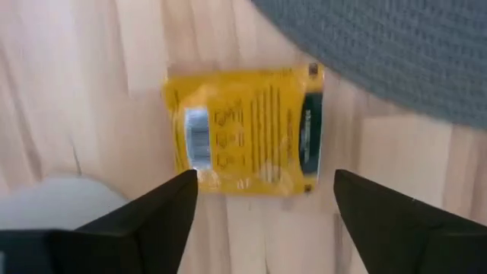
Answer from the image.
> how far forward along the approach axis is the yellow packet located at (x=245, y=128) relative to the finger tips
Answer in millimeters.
13
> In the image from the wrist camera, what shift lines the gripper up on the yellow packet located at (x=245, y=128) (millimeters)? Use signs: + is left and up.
(+10, +21)
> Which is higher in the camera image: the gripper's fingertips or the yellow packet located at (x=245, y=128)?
the yellow packet located at (x=245, y=128)
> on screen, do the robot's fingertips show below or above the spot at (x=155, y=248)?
above
